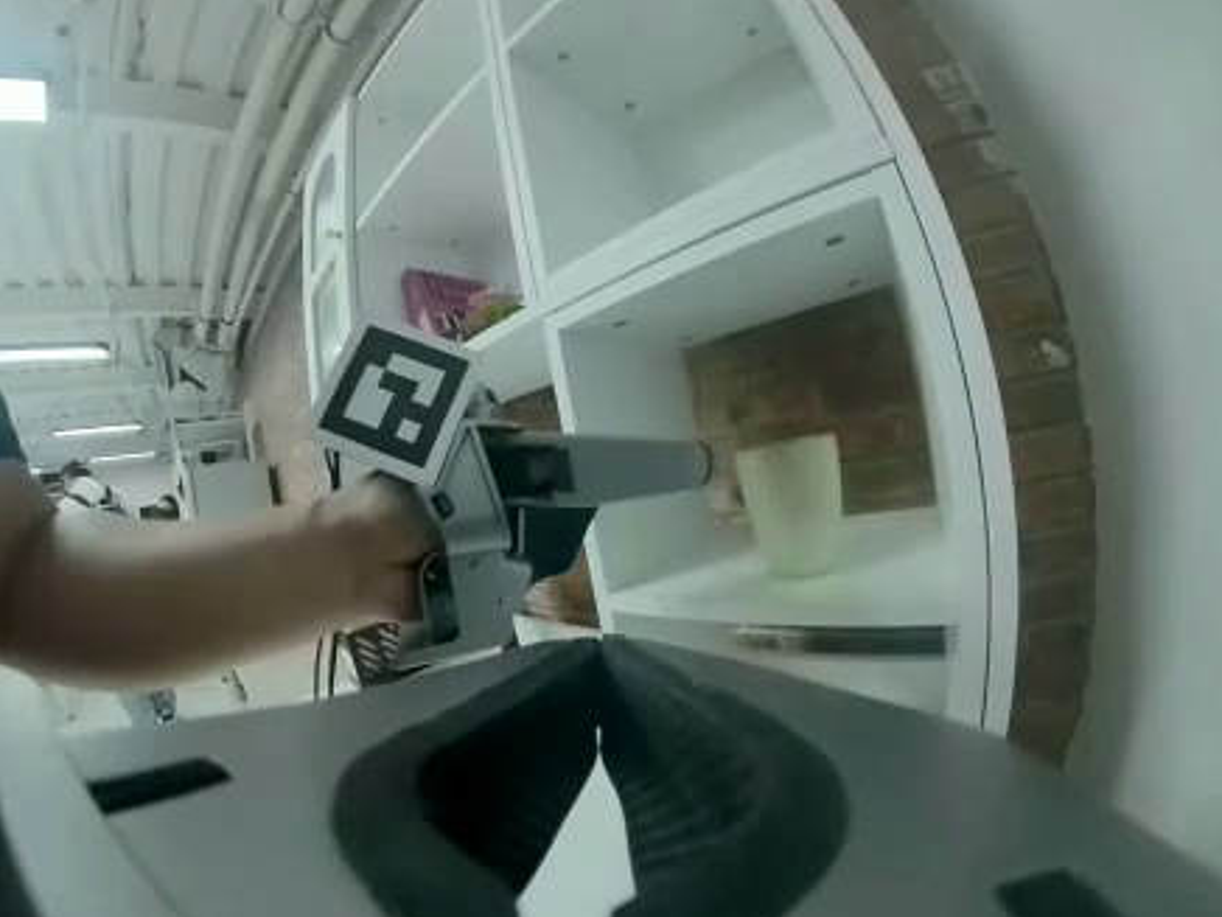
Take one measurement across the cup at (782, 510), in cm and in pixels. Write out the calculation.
Actual size ≈ 6.9 cm
Opposite edges: (749, 517), (843, 500)
Size in pixels = √((843 - 749)² + (517 - 500)²) = 96 px
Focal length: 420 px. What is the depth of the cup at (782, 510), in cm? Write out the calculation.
Distance = focal length × actual size / size in pixels = 420 × 6.9 / 96 = 30.2 cm
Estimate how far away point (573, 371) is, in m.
0.356
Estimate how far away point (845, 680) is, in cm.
41.8
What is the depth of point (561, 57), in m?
0.385
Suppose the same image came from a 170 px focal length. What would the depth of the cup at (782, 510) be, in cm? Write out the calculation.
Distance = focal length × actual size / size in pixels = 170 × 6.9 / 96 = 12.2 cm
